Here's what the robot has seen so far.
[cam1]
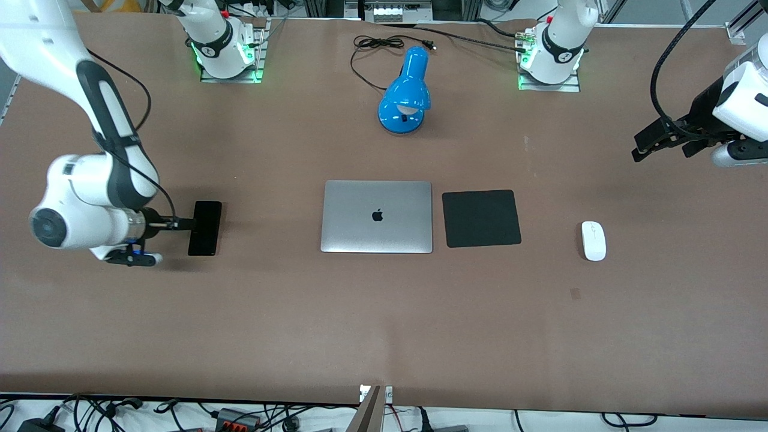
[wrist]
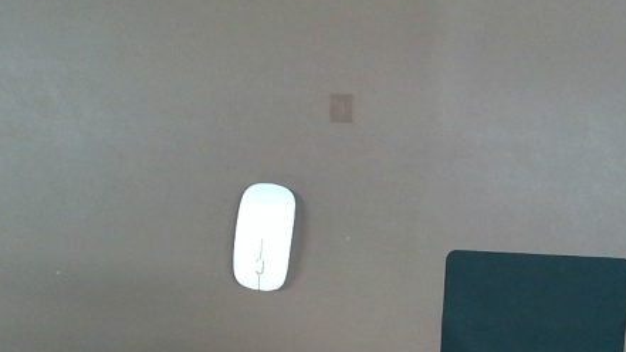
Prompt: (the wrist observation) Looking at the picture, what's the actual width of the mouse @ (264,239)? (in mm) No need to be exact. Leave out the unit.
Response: 59

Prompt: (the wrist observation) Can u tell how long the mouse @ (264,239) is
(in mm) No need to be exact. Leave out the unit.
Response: 114

